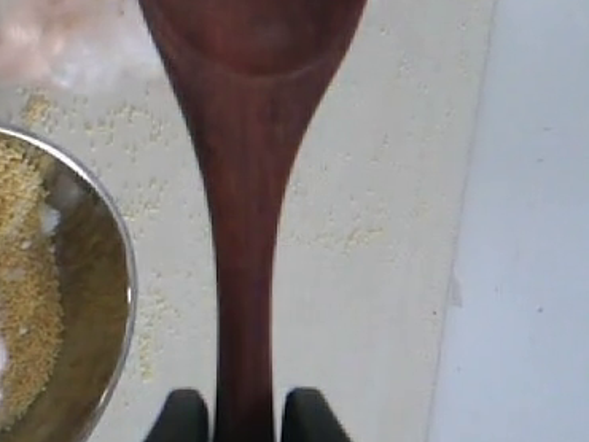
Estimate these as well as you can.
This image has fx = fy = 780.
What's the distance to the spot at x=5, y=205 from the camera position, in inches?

9.5 inches

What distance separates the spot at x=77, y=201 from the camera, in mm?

245 millimetres

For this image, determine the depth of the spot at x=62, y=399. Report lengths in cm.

26.7 centimetres

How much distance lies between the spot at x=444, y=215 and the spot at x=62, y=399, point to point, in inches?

12.6 inches

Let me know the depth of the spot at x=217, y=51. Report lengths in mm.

106 millimetres

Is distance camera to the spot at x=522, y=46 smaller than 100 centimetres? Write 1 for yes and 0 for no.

1

